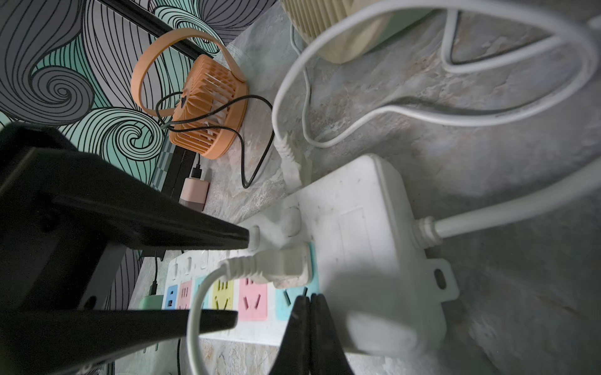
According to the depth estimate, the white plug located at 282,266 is 4 in from the camera.
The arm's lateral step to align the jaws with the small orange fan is 5 in left.
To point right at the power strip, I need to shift 1 in right and 1 in up.
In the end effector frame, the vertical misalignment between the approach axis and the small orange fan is 3 in up.
